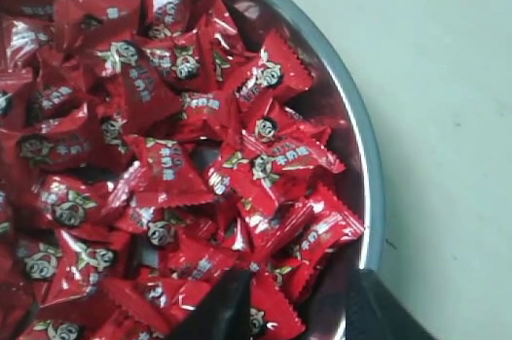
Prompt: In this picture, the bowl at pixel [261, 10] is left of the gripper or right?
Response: left

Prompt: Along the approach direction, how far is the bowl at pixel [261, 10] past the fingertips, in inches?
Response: 4.8

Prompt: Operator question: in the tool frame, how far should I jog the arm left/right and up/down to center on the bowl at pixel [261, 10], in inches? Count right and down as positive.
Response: -0.6, -2.6

